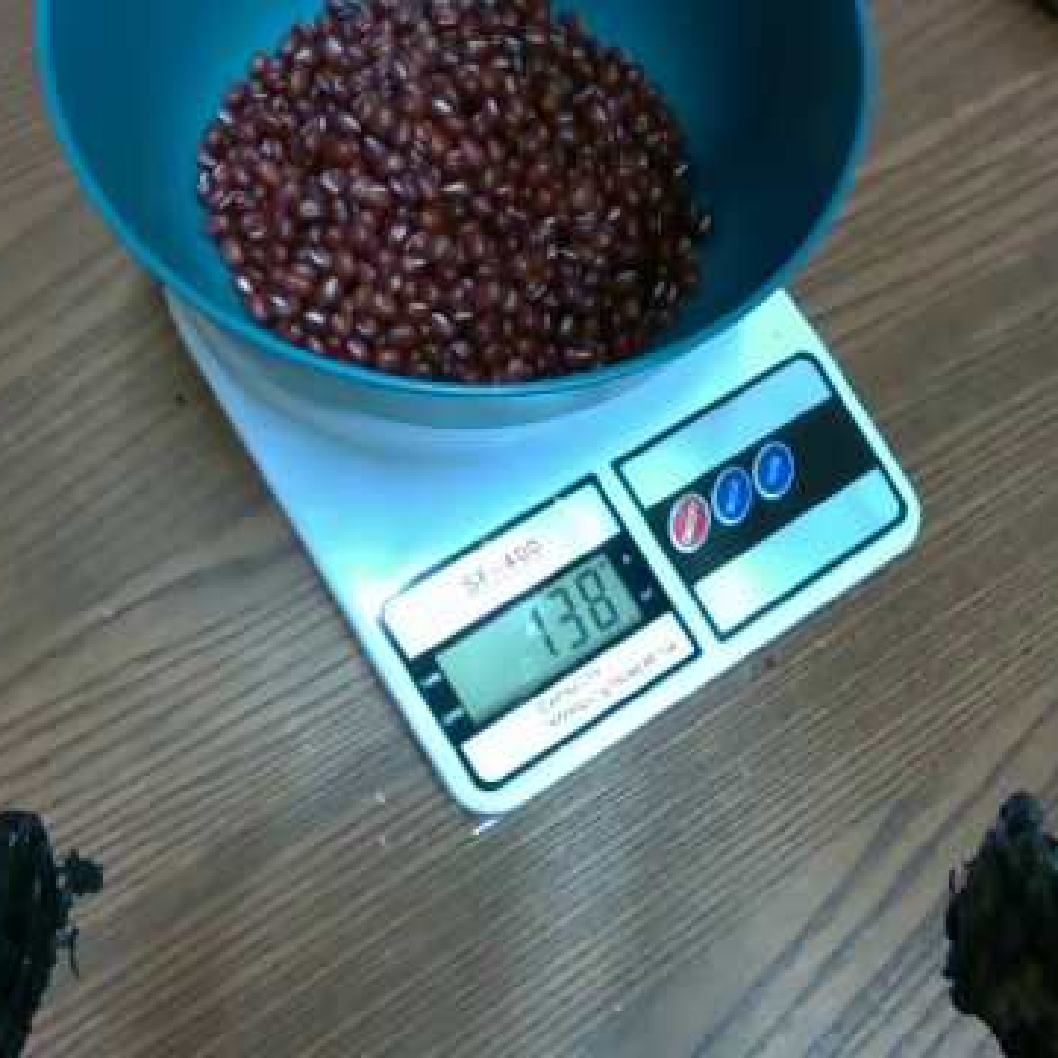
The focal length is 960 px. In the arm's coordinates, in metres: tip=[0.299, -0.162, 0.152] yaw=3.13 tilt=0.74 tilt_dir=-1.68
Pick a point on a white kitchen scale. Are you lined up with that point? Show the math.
White kitchen scale: at (568, 559)
Going straight down, the gripper lands at: (469, 832)
Gap right in the image: about 0.023 m
Gap up in the image: about 0.068 m
Image right, in the arm's axes = (cos(yaw), sin(yaw)) = (cos(3.13), sin(3.13)) = (-1.000, 0.012)
Image up, in the arm's axes = (-sin(yaw), cos(yaw)) = (-0.012, -1.000)
Move = gap right * image right + gap up * image up = 0.023 * (-1.000, 0.012) + 0.068 * (-0.012, -1.000) = (-0.024, -0.068) m
New position = tip + move = (0.299, -0.162) + (-0.024, -0.068) = (0.275, -0.230) m
Length of the move = sqrt((-0.024)^2 + (-0.068)^2) = 0.072 m
Lined up (within 0.02 m)? 0.072 >= 0.02, so no
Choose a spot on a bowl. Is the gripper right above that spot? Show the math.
Bowl: at (756, 63)
Going straight down, the gripper lands at: (469, 832)
Gap right in the image: about 0.061 m
Gap up in the image: about 0.179 m
Image right, in the arm's axes = (cos(yaw), sin(yaw)) = (cos(3.13), sin(3.13)) = (-1.000, 0.012)
Image up, in the arm's axes = (-sin(yaw), cos(yaw)) = (-0.012, -1.000)
Move = gap right * image right + gap up * image up = 0.061 * (-1.000, 0.012) + 0.179 * (-0.012, -1.000) = (-0.063, -0.178) m
New position = tip + move = (0.299, -0.162) + (-0.063, -0.178) = (0.236, -0.340) m
Length of the move = sqrt((-0.063)^2 + (-0.178)^2) = 0.189 m
Lined up (within 0.02 m)? 0.189 >= 0.02, so no
